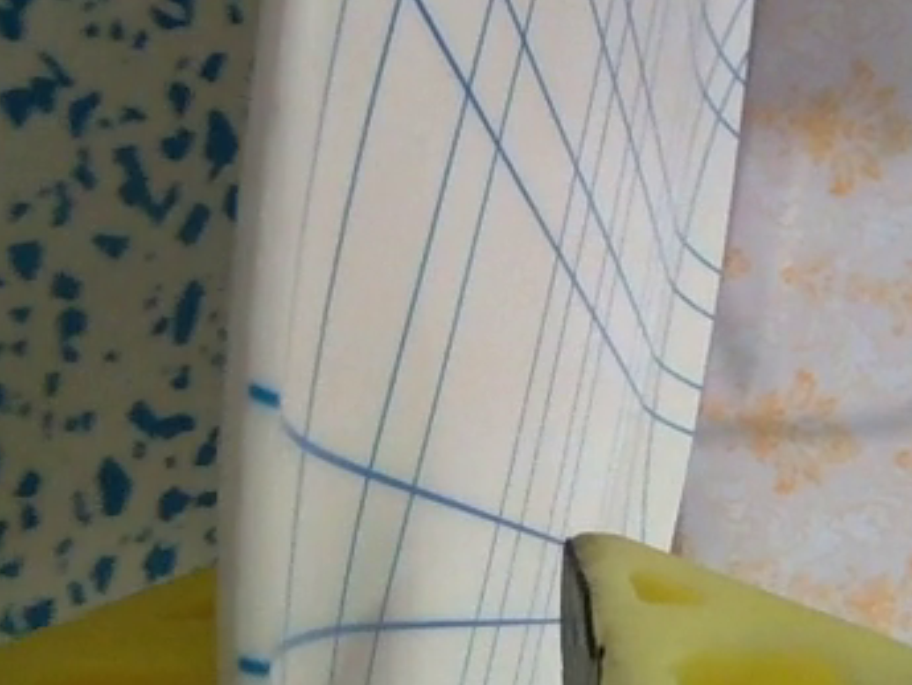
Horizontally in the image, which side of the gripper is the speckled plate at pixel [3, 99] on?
left
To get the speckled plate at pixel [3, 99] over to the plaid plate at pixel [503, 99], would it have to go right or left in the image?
right
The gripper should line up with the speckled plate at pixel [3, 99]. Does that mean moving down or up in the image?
up
